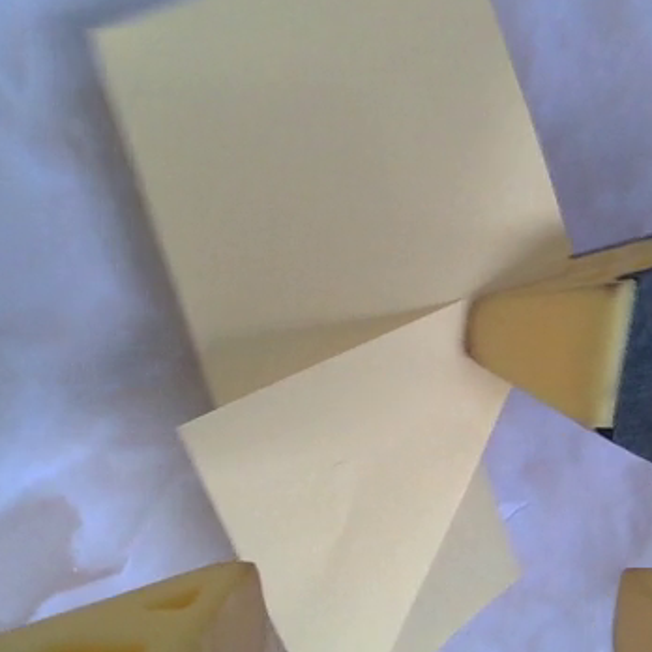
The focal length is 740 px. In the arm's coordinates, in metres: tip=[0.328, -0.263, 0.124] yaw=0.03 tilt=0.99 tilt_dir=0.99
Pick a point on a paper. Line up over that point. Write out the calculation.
Paper: at (317, 158)
Where the gripper would land: (117, 580)
Gap right in the picture ≈ 0.017 m
Gap up in the picture ≈ 0.100 m
Picture right, in the arm's axes = (cos(yaw), sin(yaw)) = (cos(0.03), sin(0.03)) = (1.000, 0.030)
Picture up, in the arm's axes = (-sin(yaw), cos(yaw)) = (-0.030, 1.000)
Move = gap right × picture right + gap up × picture up = 0.017 × (1.000, 0.030) + 0.100 × (-0.030, 1.000) = (0.014, 0.101) m
Goal = tip + move = (0.328, -0.263) + (0.014, 0.101) = (0.342, -0.162) m
Distance to move = √(0.014² + 0.101²) = 0.102 m
Lined up to begin with (within 0.02 m)? 0.102 ≥ 0.02, so no
